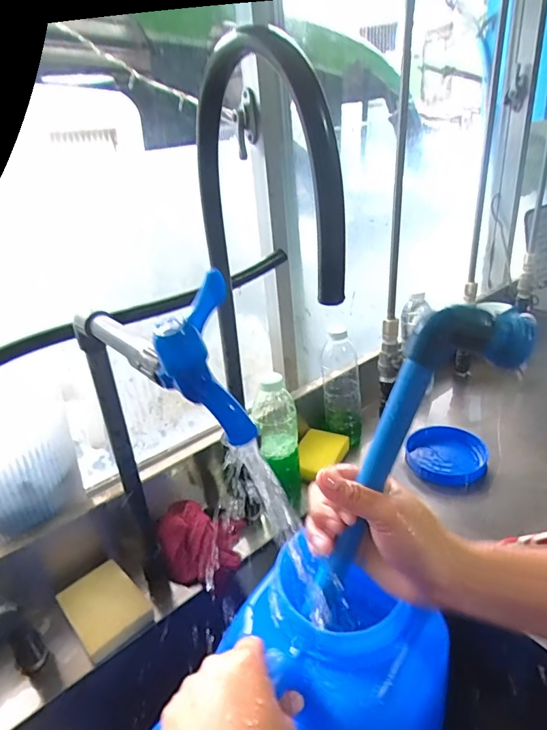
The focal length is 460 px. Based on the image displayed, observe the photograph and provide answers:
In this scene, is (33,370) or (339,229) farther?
(33,370)

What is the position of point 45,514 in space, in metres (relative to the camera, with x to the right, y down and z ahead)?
(-0.272, 0.178, 0.551)

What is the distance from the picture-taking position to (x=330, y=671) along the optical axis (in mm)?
348

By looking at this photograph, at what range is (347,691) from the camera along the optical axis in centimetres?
34.2

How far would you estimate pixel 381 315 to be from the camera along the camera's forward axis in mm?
1012

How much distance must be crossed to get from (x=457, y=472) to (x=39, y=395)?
590 millimetres

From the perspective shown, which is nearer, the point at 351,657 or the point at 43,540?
the point at 351,657

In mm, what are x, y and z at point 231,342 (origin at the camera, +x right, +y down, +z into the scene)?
(-48, -26, 532)

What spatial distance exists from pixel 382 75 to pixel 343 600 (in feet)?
6.186

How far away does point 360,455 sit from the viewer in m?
0.798

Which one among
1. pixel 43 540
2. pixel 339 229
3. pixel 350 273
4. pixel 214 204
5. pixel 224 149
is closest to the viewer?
pixel 339 229

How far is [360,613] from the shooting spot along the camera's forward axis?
350 mm

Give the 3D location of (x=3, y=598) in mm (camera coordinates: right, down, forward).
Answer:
(-310, 267, 529)

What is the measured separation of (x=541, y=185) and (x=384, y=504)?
44.80 inches

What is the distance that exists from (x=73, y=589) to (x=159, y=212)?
485 millimetres

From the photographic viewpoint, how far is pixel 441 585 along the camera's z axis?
313 mm

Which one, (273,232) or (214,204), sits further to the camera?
(273,232)

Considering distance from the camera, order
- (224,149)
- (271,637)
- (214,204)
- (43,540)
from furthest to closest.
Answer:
(224,149) → (43,540) → (214,204) → (271,637)

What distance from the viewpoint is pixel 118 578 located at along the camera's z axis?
0.550 meters

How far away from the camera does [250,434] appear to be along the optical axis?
0.290m

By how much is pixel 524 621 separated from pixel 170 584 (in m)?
0.424

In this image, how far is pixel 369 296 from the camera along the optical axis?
97.9cm

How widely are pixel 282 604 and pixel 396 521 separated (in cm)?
13.8
